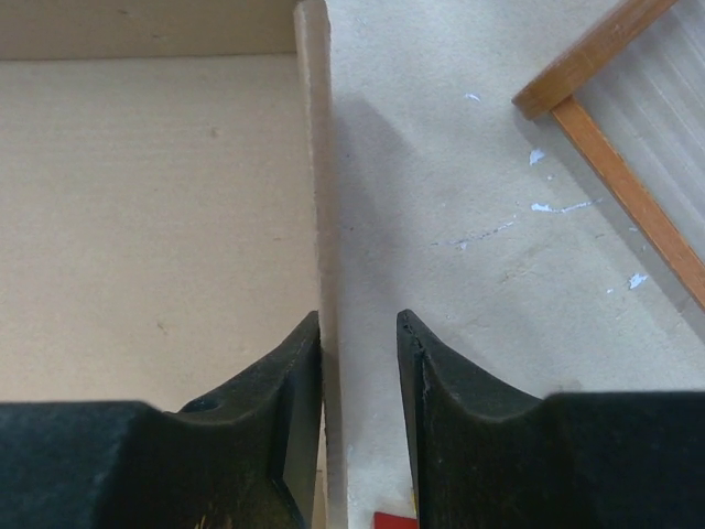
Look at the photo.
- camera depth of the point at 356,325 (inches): 7.6
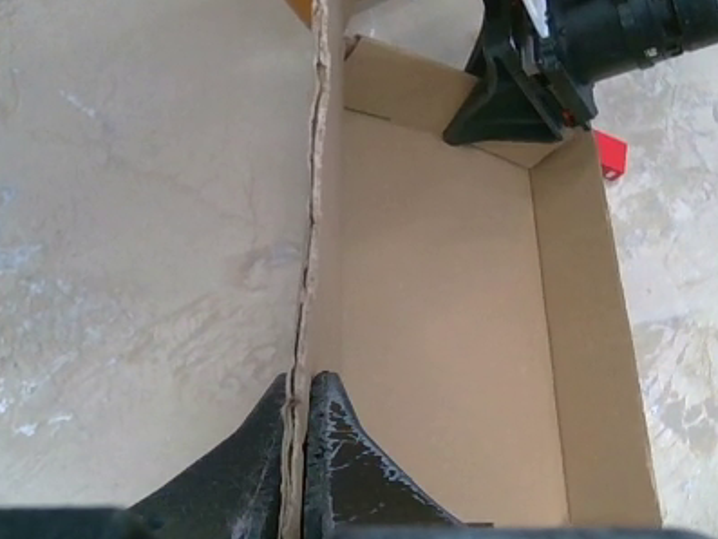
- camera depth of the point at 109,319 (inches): 15.4
